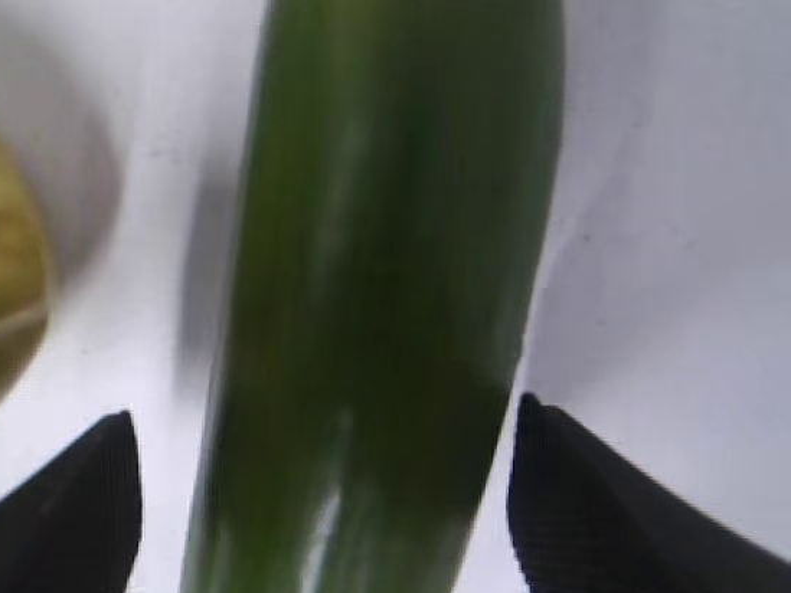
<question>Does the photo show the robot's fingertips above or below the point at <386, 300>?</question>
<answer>below</answer>
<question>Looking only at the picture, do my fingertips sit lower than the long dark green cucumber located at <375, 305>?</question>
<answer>yes</answer>
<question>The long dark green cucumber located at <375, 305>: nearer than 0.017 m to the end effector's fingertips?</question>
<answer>no</answer>
